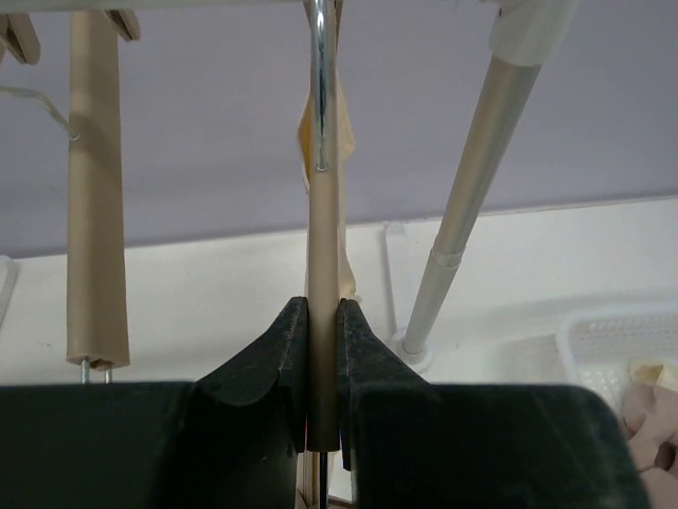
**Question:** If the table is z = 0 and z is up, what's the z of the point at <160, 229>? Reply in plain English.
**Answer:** Relative to the table, the height of the point at <160, 229> is 2.7 centimetres.

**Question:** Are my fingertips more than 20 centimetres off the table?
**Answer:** yes

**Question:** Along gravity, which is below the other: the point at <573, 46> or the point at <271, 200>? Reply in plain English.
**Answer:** The one that's lower is the point at <271, 200>.

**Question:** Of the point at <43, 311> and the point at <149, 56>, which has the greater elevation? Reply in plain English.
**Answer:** The one that's higher is the point at <149, 56>.

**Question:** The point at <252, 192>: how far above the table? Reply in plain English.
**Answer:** Relative to the table, the height of the point at <252, 192> is 8.5 centimetres.

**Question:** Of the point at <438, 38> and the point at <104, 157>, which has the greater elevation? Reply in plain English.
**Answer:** The one that's higher is the point at <104, 157>.

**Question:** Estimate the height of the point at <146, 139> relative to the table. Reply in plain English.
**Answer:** Relative to the table, the height of the point at <146, 139> is 18.4 centimetres.

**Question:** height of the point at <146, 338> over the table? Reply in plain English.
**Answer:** The point at <146, 338> is 0.0 centimetres above the table.

